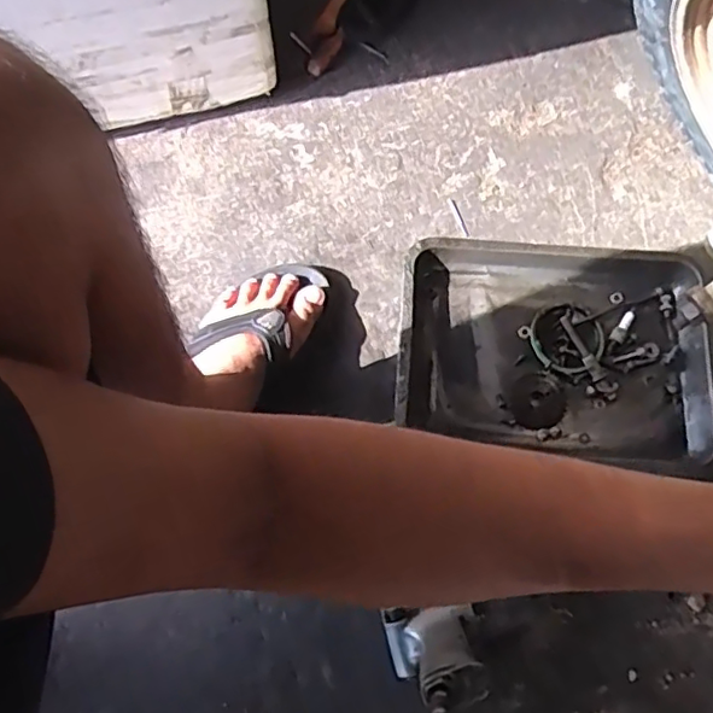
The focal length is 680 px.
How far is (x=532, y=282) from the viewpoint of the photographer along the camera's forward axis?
0.775 m

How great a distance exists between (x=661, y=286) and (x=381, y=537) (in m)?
0.583

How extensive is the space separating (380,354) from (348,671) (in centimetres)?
32.8

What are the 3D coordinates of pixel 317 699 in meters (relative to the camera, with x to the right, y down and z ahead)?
(-0.037, 0.334, 0.665)

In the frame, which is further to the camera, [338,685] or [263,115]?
[263,115]

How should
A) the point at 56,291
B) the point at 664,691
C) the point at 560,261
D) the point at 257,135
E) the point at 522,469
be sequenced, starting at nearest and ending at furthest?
the point at 56,291, the point at 522,469, the point at 664,691, the point at 560,261, the point at 257,135

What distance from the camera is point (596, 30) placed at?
0.858 m

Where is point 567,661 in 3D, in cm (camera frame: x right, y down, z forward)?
(20.8, 30.0, 66.4)

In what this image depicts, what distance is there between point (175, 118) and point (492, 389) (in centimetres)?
50.8

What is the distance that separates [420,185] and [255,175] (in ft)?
0.662

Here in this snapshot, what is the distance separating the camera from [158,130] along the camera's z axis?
0.846 m

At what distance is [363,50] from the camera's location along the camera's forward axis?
34.17 inches

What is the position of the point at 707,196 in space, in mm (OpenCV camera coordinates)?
(425, -194, 808)

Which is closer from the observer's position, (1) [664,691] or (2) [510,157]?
(1) [664,691]

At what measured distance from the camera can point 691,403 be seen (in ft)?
2.364

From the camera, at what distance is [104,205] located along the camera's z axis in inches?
11.40

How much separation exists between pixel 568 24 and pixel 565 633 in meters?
0.736

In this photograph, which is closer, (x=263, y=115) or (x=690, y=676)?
(x=690, y=676)

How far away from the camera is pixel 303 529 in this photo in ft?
0.997

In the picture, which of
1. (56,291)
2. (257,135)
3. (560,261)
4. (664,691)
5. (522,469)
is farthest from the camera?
(257,135)

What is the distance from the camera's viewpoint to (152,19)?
2.255ft

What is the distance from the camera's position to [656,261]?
0.760m

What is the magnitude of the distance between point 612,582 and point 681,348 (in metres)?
0.491
